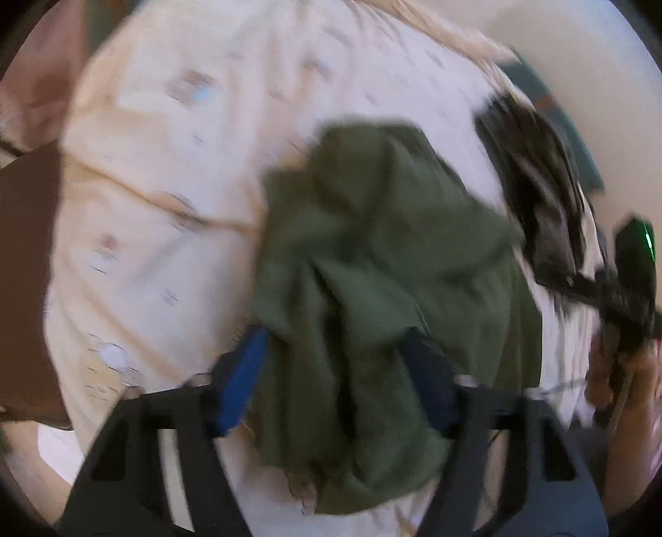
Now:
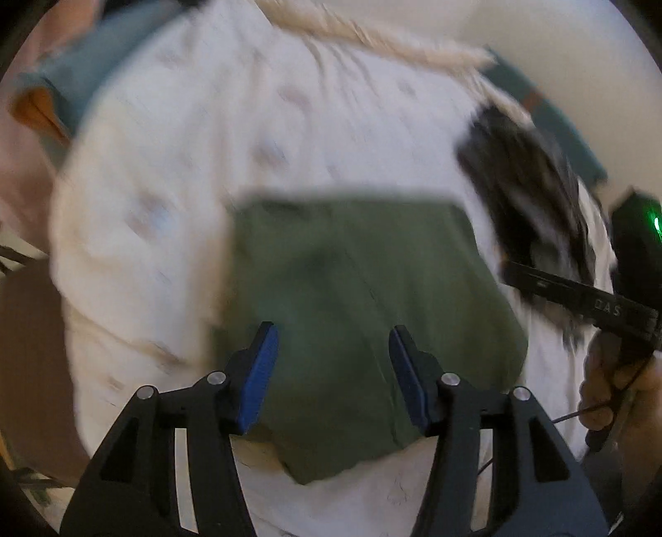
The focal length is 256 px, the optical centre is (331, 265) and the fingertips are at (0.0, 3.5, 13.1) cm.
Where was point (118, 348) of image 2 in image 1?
[129, 204]
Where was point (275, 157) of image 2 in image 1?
[322, 69]
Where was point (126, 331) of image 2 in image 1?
[145, 180]
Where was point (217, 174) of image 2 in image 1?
[266, 71]
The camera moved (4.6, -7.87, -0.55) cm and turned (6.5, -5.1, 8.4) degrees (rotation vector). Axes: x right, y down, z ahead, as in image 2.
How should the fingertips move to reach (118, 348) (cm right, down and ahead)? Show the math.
Same point in image 1: (129, 204)
Lens distortion: too large to triangulate
Estimated depth ≈ 14.7 cm
Right of the camera ≈ -17.5 cm
Down from the camera ≈ 6.8 cm
From the fingertips = (right, down, depth) - fingertips = (-17.5, 6.8, 14.7) - (0.0, 3.5, 13.1) = (-17.5, 3.3, 1.6) cm
Is that point where the fingertips would close? no
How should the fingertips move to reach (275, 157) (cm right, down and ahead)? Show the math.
Same point in image 1: (322, 69)
Lens distortion: too large to triangulate
Estimated depth ≈ 28.6 cm
Right of the camera ≈ -6.8 cm
Down from the camera ≈ -13.1 cm
From the fingertips = (right, down, depth) - fingertips = (-6.8, -13.1, 28.6) - (0.0, 3.5, 13.1) = (-6.8, -16.6, 15.5) cm
Is that point where the fingertips would close? no
